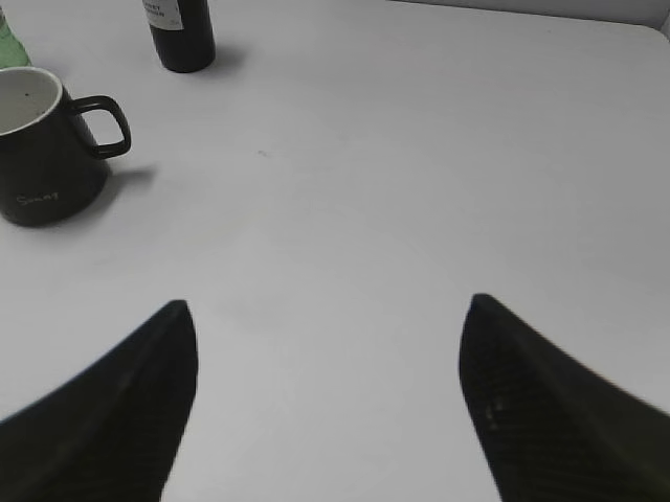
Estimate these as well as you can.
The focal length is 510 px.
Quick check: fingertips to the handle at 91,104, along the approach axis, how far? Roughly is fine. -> approx. 29 centimetres
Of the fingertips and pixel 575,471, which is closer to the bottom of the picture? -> pixel 575,471
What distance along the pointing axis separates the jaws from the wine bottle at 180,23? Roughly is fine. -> approx. 42 centimetres
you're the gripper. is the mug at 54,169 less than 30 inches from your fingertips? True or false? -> true
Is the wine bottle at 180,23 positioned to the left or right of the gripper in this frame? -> left
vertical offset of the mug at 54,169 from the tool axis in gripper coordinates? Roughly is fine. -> down by 4 centimetres
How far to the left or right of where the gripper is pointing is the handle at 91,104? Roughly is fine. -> left by 17 centimetres
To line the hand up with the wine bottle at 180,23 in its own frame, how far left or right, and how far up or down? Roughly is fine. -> left by 13 centimetres, up by 5 centimetres
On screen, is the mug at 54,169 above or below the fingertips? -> above
